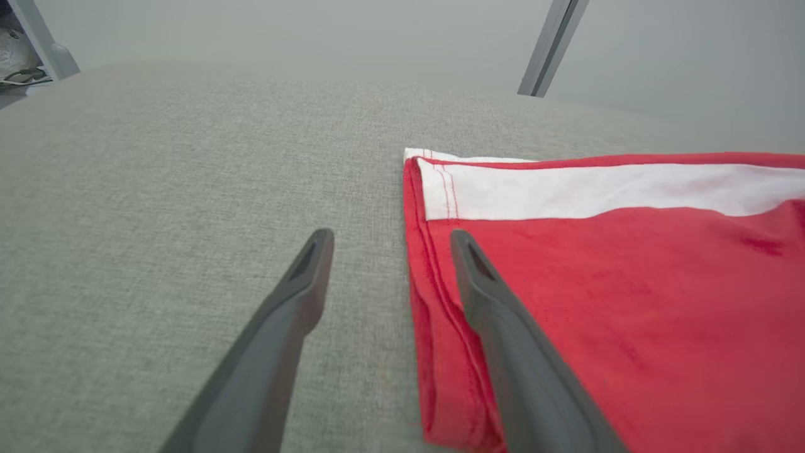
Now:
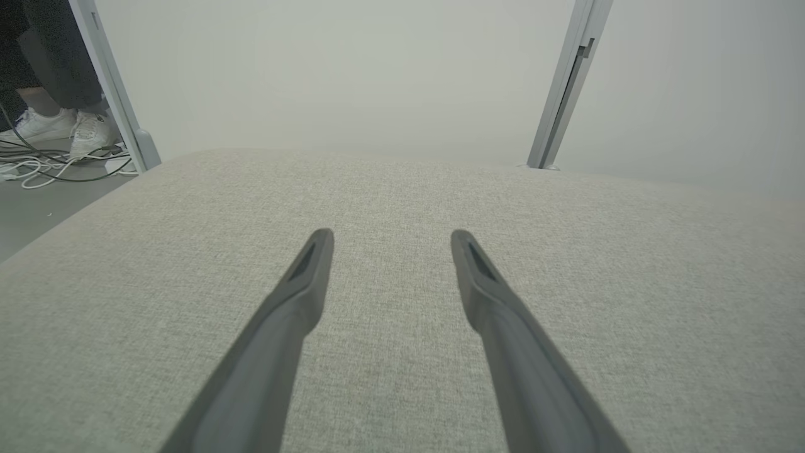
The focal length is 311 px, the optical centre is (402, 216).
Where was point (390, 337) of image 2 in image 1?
[358, 312]
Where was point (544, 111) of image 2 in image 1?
[541, 33]
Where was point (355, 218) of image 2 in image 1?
[312, 147]
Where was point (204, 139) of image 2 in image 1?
[135, 55]
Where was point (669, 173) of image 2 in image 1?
[661, 115]
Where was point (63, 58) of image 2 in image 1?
out of view
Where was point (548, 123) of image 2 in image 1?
[543, 48]
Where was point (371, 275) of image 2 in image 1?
[332, 224]
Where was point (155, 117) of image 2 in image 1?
[70, 27]
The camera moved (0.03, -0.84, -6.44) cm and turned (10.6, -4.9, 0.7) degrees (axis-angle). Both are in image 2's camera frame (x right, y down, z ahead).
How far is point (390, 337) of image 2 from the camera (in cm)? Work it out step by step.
Match in image 1: (358, 312)
Lens distortion: small
With the camera's turn undone = (358, 312) rotated by (-10.6, 4.9, -0.7) degrees = (384, 379)
Shift in y = 379 - 337 = 42 px
Pixels from centre = 379 - 216 = 163 px
Depth = (focal length × move down - pixels from centre × move ahead) / shift = (311 × (-0.84) - 163 × (-6.44)) / 42 = (-261.24 - (-1049.72)) / 42 = 788.48 / 42 = 18.8 cm
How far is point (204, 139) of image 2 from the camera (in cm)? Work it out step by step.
Match in image 1: (135, 55)
Lens distortion: too large to triangulate
Depth by eye ≈ 80.6 cm
